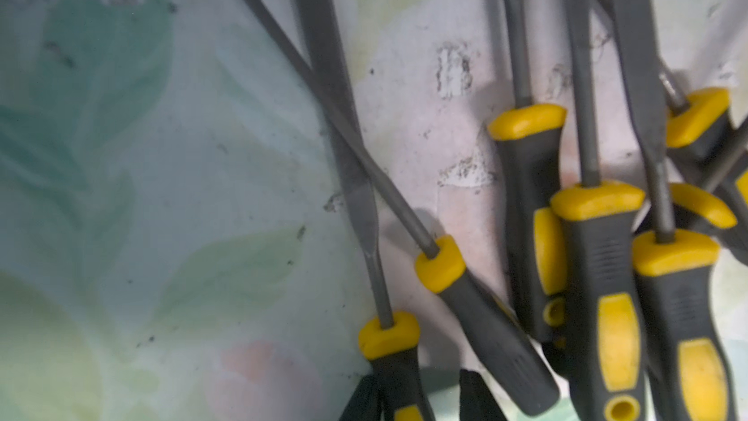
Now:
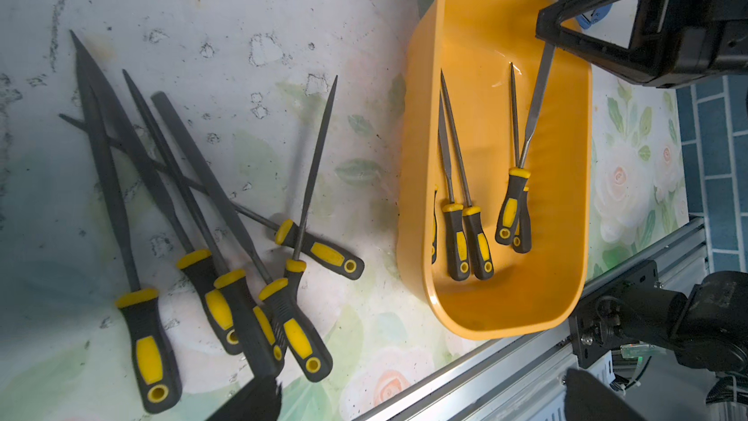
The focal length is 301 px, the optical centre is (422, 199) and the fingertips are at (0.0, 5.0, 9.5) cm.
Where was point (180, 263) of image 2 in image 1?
[496, 126]
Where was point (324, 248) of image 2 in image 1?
out of view
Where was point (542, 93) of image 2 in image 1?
out of view
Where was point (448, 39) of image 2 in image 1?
out of view
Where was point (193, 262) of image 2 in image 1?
[526, 133]
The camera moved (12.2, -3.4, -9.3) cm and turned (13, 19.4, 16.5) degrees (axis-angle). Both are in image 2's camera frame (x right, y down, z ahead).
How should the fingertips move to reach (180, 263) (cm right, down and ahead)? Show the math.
Same point in image 1: (496, 126)
Lens distortion: small
With the camera's turn undone = (496, 126) rotated by (-13, -19.4, -16.5) degrees = (380, 193)
Shift in x = 380 − 180 = 200 px
Pixels from centre = 380 − 422 = -42 px
Depth = (focal length × move right − pixels from centre × move ahead) / shift = (301 × 12.2 − (-42) × (-9.3)) / 200 = (3672.2 − 390.6) / 200 = 3281.6 / 200 = 16.4 cm
Right of the camera ≈ -13.2 cm
Down from the camera ≈ 3.2 cm
From the fingertips = (right, down, depth) − fingertips = (-13.2, 3.2, 16.4) − (0.0, 5.0, 9.5) = (-13.2, -1.8, 6.9) cm
Would the fingertips close on that exact spot? no
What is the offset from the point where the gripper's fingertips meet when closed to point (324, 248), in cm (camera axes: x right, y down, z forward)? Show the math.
Same point in image 1: out of view, so can't triangulate
Depth ≈ 19.7 cm
Right of the camera ≈ -6.4 cm
Down from the camera ≈ 3.0 cm
From the fingertips = (right, down, depth) − fingertips = (-6.4, 3.0, 19.7) − (0.0, 5.0, 9.5) = (-6.4, -2.0, 10.2) cm
Would the fingertips close on that exact spot? no
